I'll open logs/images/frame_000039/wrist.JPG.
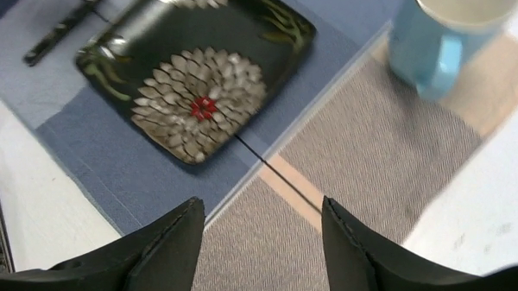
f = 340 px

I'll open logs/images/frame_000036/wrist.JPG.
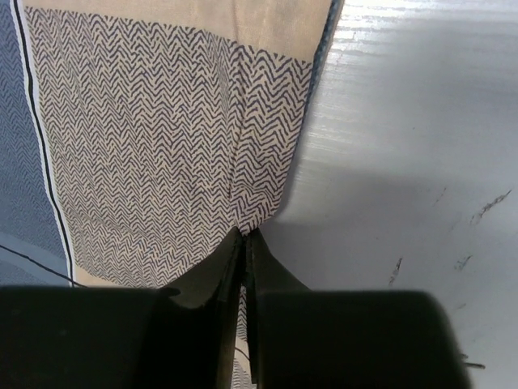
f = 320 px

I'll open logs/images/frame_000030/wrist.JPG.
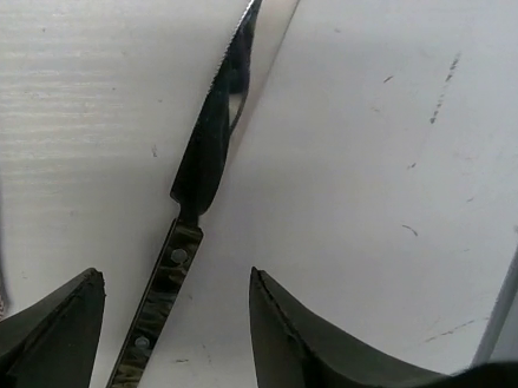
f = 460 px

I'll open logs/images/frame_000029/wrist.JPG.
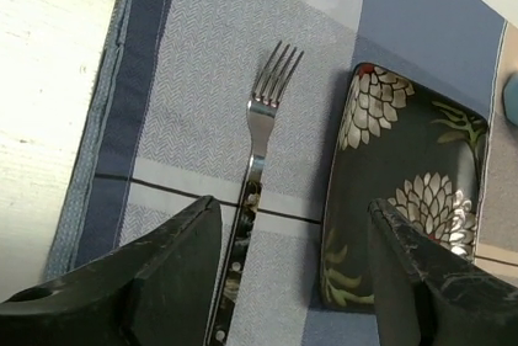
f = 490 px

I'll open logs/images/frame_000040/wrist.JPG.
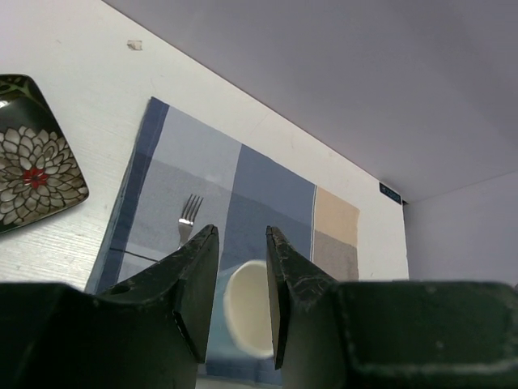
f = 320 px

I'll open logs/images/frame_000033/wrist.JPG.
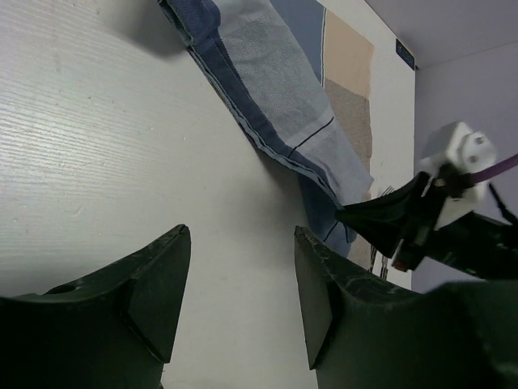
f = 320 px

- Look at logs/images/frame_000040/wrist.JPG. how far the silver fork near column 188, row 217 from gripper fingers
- 38.0 centimeters
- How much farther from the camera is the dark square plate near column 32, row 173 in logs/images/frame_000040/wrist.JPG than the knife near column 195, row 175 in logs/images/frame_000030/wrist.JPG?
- 22.9 centimeters
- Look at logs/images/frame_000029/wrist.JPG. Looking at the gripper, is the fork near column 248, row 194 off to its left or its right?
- Left
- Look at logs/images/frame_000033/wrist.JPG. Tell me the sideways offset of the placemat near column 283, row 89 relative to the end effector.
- 4.0 centimeters to the right
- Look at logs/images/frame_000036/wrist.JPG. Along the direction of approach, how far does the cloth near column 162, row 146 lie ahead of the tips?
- 2.7 centimeters
